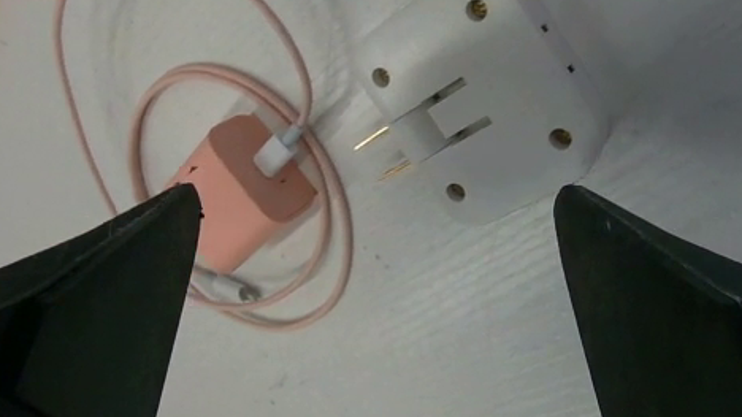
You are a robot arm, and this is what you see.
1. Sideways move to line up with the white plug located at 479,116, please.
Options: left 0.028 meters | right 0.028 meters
right 0.028 meters
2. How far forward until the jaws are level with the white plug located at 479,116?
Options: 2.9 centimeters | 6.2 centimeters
2.9 centimeters
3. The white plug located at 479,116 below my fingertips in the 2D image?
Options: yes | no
no
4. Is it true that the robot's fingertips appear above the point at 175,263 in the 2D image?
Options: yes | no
yes
